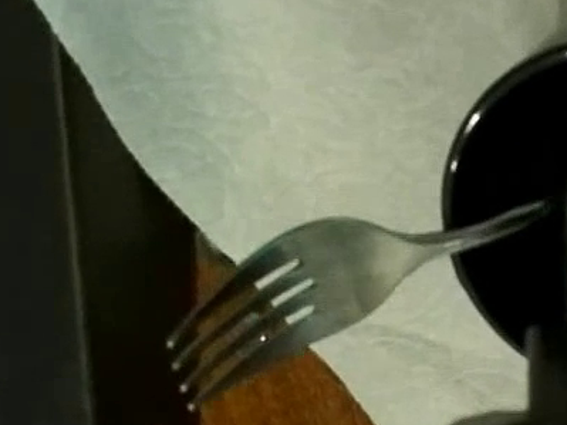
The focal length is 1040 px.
Say the depth of the spot at pixel (365, 201).
1) 0.346 m 2) 1.287 m 3) 0.179 m 4) 0.667 m
1) 0.346 m
Which of these two is further from the camera: the spot at pixel (560, 367), the spot at pixel (284, 410)?
1) the spot at pixel (284, 410) 2) the spot at pixel (560, 367)
1) the spot at pixel (284, 410)
Give me the direct distance from the spot at pixel (560, 367) to the spot at pixel (365, 201).
1) 0.375 m 2) 0.206 m
2) 0.206 m
Along the viewing direction, how far away is the spot at pixel (439, 101)?
1) 0.609 m 2) 0.320 m
2) 0.320 m
Tell me if the spot at pixel (353, 192) is beyond 0.5 m from the camera.
1) No 2) Yes
1) No
What's the depth to the spot at pixel (419, 347)?
1) 0.239 m 2) 0.358 m 3) 0.159 m
2) 0.358 m
Depth to the spot at pixel (240, 16), please.
1) 0.046 m 2) 0.340 m 3) 0.090 m 4) 0.175 m
2) 0.340 m
